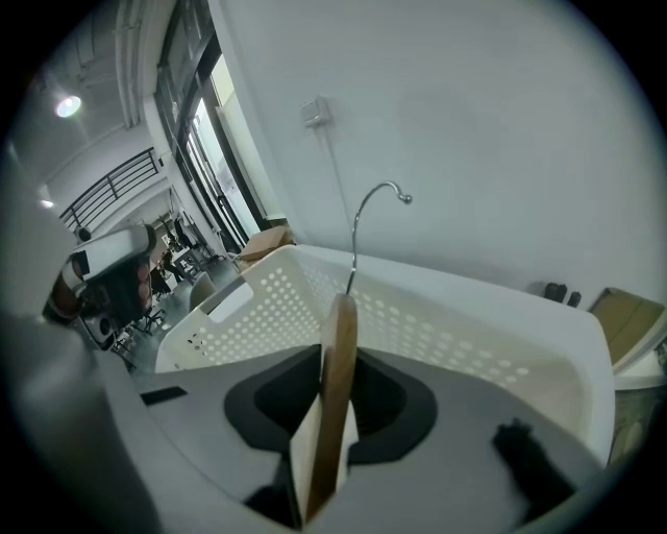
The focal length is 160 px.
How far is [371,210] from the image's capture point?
0.55 metres

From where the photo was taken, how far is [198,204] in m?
2.59

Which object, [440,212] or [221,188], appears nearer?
[440,212]

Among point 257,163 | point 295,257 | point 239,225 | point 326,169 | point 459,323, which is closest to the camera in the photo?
point 459,323

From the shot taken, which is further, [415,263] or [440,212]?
[415,263]

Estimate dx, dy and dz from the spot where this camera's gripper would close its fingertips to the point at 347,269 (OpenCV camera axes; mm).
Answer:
(20, -52, 59)

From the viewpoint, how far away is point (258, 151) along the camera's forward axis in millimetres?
606

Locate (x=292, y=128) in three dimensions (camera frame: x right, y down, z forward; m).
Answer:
(-0.166, -0.543, 0.477)

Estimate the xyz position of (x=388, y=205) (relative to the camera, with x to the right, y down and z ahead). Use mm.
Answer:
(180, -214, 497)

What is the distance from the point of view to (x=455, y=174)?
316 millimetres

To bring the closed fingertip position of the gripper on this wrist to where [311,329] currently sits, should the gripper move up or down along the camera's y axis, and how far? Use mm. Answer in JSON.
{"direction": "down", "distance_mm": 81}

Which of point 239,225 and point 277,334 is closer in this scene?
point 277,334

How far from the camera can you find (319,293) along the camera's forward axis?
26.5cm

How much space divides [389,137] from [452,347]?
50.5cm

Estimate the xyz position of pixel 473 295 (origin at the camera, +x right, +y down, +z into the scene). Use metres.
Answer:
(0.359, 0.069, 0.326)

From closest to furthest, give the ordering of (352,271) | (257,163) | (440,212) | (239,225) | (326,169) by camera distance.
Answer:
1. (352,271)
2. (440,212)
3. (326,169)
4. (257,163)
5. (239,225)

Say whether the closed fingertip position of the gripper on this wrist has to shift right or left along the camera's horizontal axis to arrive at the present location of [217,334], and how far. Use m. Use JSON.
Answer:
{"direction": "left", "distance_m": 0.182}

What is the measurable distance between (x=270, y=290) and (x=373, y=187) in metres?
0.46

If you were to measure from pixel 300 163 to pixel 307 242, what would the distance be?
42.5cm

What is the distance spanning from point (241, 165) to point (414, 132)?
160.6cm

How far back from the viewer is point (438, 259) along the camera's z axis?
1.635 feet

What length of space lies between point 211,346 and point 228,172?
6.273 ft

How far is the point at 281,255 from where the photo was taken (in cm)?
25.3

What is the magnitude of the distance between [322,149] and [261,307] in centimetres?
55.7

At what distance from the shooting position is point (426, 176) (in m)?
0.37

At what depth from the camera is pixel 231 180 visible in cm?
142.8

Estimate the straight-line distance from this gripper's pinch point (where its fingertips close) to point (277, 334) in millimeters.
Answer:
217
